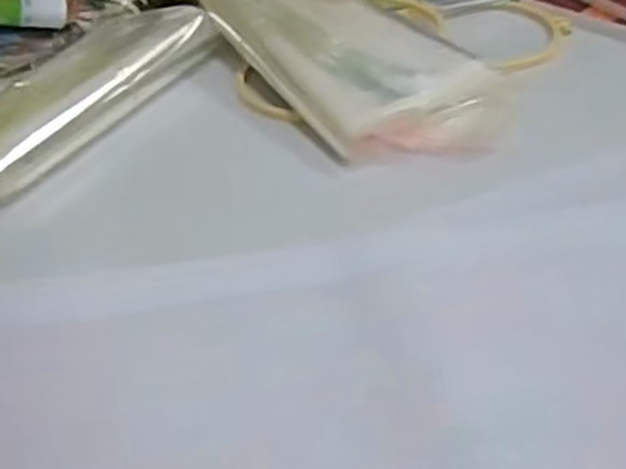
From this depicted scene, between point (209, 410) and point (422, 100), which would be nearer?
point (209, 410)

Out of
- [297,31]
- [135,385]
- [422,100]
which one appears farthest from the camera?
[297,31]

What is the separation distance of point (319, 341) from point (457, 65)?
0.389 m

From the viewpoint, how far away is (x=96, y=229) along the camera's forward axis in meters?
0.764

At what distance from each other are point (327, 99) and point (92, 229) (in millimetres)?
254

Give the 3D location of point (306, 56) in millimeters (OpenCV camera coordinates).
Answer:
(-7, -185, 903)

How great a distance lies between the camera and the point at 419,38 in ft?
2.946

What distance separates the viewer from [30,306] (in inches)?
26.39

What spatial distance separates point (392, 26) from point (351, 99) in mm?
132

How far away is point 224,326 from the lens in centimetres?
60.9

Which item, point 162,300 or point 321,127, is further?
point 321,127

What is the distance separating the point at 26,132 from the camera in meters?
0.807

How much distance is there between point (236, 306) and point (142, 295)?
0.086 meters

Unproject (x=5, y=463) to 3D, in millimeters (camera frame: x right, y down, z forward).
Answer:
(-188, 140, 538)

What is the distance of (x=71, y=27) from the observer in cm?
99.5

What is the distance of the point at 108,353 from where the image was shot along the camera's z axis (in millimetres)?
605

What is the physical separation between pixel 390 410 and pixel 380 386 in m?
0.020

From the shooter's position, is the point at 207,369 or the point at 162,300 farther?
the point at 162,300

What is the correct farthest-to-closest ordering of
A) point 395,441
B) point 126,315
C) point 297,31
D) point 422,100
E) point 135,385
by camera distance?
point 297,31, point 422,100, point 126,315, point 135,385, point 395,441

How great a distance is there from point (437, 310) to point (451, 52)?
1.175ft

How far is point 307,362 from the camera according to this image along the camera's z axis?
0.574 m

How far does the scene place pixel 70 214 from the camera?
0.779 metres

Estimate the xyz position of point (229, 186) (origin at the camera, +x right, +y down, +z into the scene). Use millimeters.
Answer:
(-78, -44, 807)
